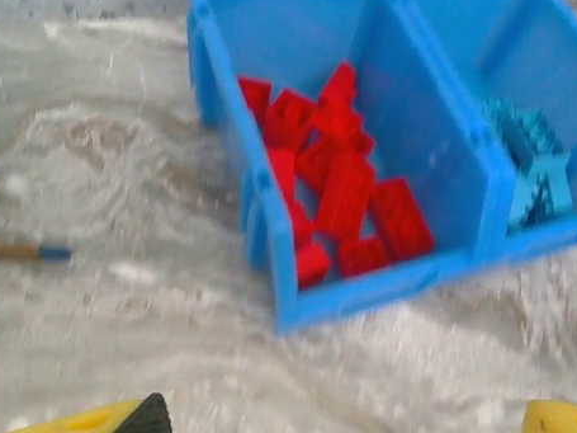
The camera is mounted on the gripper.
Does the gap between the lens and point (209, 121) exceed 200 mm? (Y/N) Y
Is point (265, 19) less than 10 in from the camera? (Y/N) N
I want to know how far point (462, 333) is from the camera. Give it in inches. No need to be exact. Its depth is about 14 in.
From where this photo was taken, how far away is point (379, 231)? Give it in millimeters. 385 mm.
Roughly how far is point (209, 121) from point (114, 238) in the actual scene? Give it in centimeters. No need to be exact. About 12 cm.
